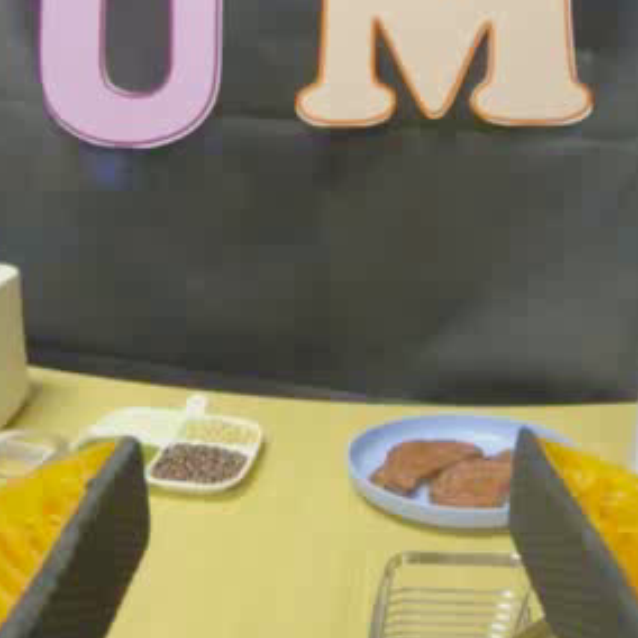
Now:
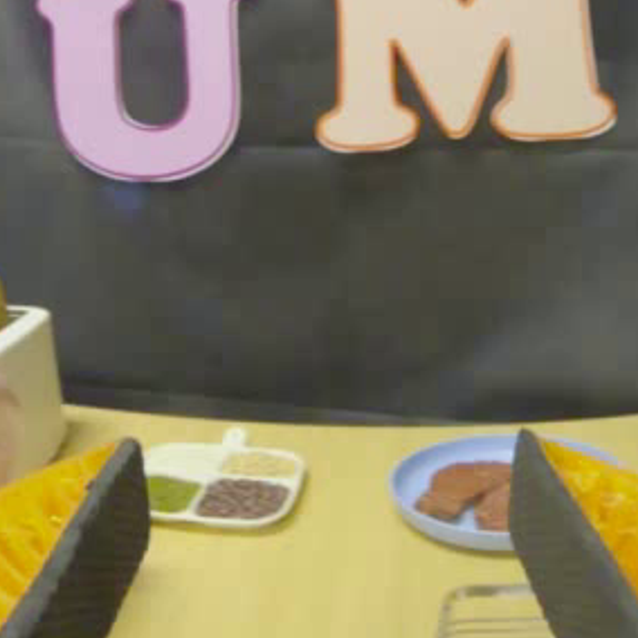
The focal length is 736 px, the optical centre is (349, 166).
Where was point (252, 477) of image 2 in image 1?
[210, 443]
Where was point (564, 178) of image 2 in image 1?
[539, 165]
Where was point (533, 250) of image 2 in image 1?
[503, 234]
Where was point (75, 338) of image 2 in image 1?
[43, 300]
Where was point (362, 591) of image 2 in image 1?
[309, 559]
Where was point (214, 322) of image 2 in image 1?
[182, 292]
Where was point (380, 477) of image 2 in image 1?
[338, 449]
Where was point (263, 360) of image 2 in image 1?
[229, 332]
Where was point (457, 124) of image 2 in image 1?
[434, 105]
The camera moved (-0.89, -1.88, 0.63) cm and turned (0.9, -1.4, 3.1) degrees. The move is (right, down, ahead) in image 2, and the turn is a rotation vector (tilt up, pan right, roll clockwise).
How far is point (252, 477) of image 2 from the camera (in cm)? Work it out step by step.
Match in image 1: (210, 443)
Lens distortion: too large to triangulate
Estimated depth: about 58.9 cm
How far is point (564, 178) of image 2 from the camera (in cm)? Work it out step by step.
Match in image 1: (539, 165)
Lens distortion: too large to triangulate
Estimated depth: about 83.6 cm
